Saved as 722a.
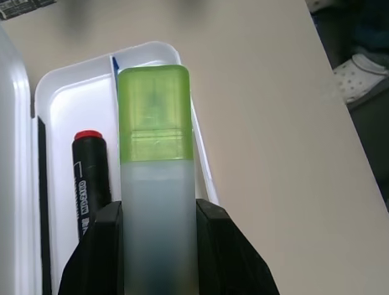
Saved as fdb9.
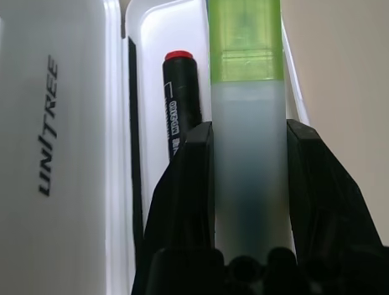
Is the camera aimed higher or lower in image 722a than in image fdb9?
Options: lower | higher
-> higher
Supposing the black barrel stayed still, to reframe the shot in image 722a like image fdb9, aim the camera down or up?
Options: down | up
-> down
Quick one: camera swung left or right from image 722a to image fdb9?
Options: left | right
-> left
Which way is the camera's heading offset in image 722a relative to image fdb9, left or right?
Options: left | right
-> right
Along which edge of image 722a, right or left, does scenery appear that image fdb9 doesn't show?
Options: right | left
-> right
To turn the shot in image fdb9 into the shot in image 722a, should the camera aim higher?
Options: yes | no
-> yes
